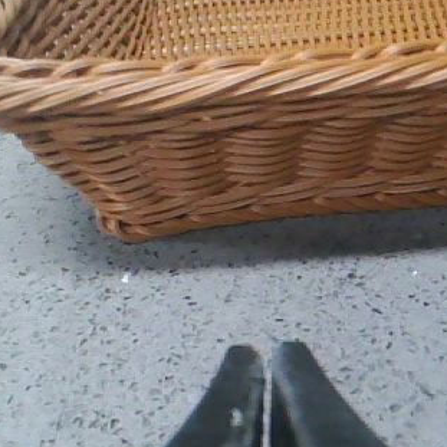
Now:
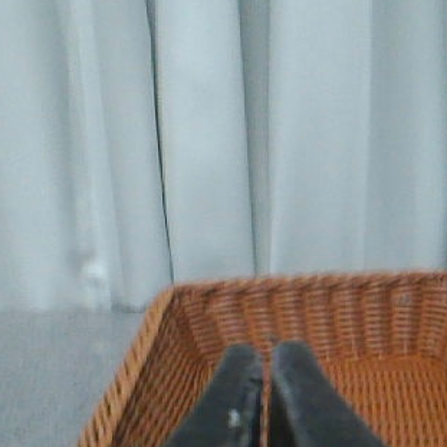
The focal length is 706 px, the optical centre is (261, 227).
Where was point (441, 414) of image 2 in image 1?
out of view
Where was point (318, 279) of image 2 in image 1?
out of view
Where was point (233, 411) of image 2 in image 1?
on the gripper
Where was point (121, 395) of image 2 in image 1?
out of view
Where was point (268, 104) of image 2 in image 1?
out of view
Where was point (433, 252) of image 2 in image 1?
out of view
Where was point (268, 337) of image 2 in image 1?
out of view
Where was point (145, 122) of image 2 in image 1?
out of view
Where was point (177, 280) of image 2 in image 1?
out of view
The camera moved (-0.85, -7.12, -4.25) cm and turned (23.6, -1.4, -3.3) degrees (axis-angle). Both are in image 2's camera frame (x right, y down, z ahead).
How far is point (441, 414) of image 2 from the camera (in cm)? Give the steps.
In image 1: out of view, so can't triangulate
Depth by eye ≈ 43.4 cm
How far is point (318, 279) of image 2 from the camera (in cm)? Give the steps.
In image 1: out of view, so can't triangulate
Depth by eye ≈ 53.7 cm
